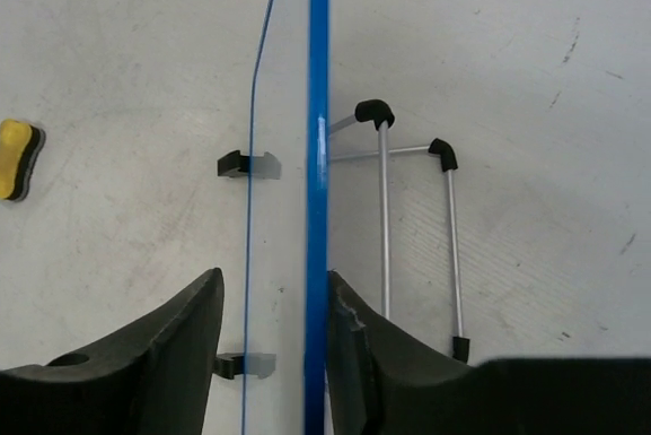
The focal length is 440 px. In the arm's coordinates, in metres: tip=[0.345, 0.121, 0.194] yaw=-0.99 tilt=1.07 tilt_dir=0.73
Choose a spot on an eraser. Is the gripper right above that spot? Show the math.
Eraser: pixel (10, 159)
Spot straight below the gripper: (345, 294)
Offset right in the image ≈ -0.296 m
Offset up in the image ≈ 0.116 m
Image right, in the arm's axes = (cos(yaw), sin(yaw)) = (cos(-0.99), sin(-0.99)) = (0.549, -0.836)
Image up, in the arm's axes = (-sin(yaw), cos(yaw)) = (0.836, 0.549)
Move = offset right × image right + offset up × image up = -0.296 × (0.549, -0.836) + 0.116 × (0.836, 0.549) = (-0.066, 0.311) m
Target = tip + move = (0.345, 0.121) + (-0.066, 0.311) = (0.279, 0.432) m
Length of the move = √((-0.066)² + 0.311²) = 0.318 m
Lined up (within 0.02 m)? 0.318 ≥ 0.02, so no
